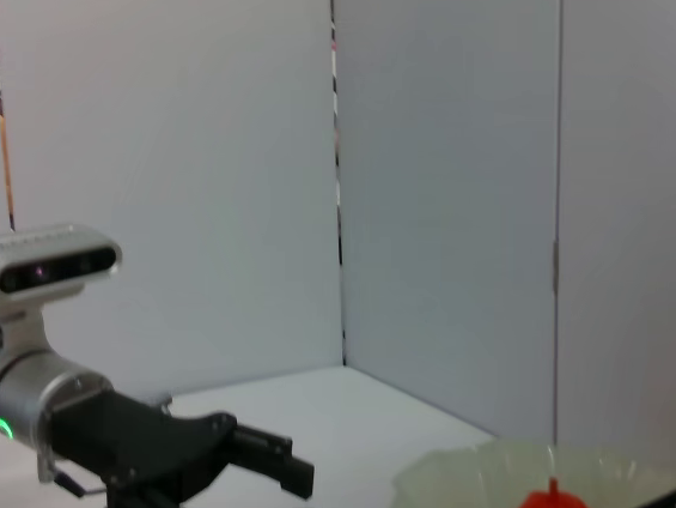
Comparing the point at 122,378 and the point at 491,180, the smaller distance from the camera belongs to the point at 491,180.
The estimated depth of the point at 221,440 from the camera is forty-one centimetres.
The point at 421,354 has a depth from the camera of eighty-six centimetres.
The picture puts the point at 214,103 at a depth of ninety-one centimetres.
